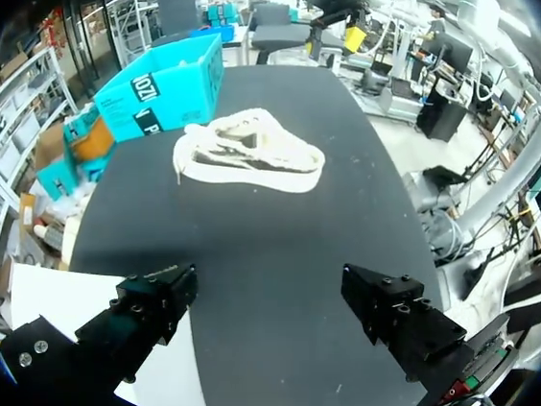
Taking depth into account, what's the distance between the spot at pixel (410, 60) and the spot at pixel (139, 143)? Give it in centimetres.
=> Somewhere around 279.0 centimetres.
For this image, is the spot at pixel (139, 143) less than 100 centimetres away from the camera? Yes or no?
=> yes
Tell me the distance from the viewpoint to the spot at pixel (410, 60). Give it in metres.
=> The camera is 1.553 metres from the spot at pixel (410, 60).
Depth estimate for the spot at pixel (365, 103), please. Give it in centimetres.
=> Maybe 181.3 centimetres.
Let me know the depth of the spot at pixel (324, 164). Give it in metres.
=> Estimated at 0.373 metres.
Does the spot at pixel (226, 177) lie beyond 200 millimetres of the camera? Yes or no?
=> yes
